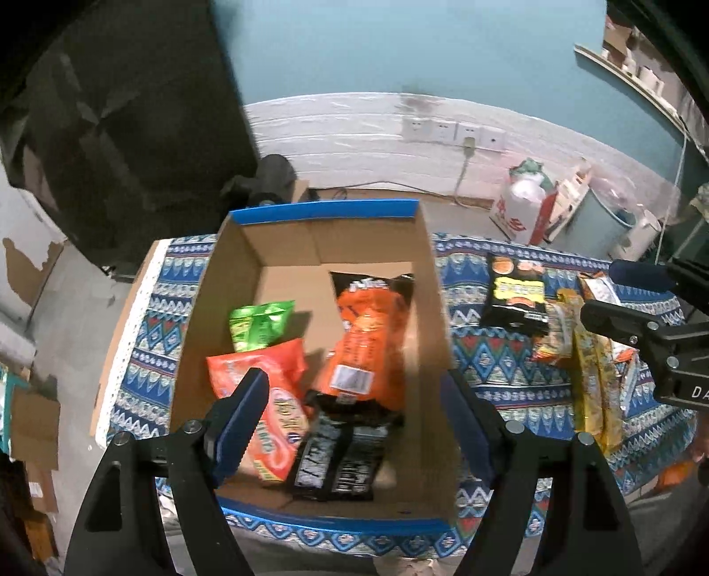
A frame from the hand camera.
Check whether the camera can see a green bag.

Yes

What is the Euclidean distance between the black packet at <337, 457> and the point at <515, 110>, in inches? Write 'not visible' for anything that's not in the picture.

37.1 inches

